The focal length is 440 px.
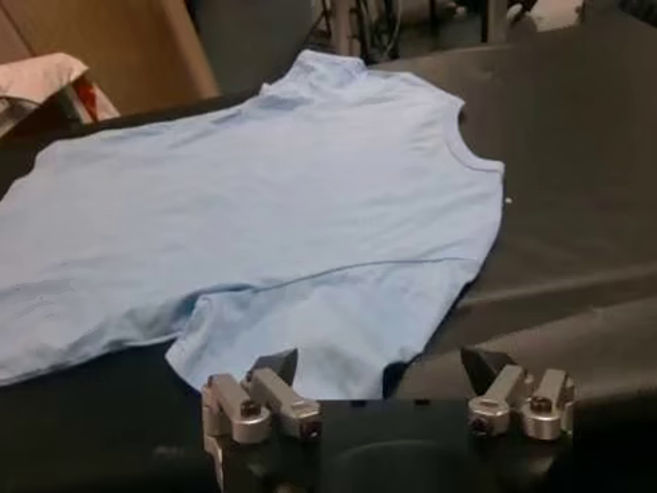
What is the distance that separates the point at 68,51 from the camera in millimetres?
1799

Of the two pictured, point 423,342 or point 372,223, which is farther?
point 372,223

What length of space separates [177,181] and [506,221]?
13.91 inches

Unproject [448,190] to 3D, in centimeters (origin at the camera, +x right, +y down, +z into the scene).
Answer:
(10.7, -4.9, 38.5)

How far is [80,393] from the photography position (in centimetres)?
31.1

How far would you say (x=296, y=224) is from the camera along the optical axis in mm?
394

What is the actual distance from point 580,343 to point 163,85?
2109 mm

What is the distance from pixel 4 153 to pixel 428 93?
25.66 inches

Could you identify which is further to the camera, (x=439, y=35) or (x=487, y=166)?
(x=439, y=35)

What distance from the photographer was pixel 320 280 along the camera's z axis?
332 mm

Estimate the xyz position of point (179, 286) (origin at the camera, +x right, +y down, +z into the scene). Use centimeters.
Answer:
(-11.8, 3.2, 36.3)

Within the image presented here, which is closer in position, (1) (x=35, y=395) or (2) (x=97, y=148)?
(1) (x=35, y=395)

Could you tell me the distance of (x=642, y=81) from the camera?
0.47 m

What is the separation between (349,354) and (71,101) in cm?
132.2

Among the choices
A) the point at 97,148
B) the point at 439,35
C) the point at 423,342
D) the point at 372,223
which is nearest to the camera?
the point at 423,342

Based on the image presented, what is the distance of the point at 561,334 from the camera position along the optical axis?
0.26 m

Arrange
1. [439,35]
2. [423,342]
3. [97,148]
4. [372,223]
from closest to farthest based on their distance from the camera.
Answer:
[423,342] < [372,223] < [97,148] < [439,35]

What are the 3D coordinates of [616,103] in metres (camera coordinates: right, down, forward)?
(0.302, -0.150, 0.442)

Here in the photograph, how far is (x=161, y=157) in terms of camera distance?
0.57m

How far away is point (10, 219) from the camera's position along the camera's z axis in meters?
0.53

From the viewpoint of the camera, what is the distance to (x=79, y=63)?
49.34 inches

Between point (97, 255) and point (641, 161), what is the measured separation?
49.9cm

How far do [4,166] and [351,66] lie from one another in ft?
1.72
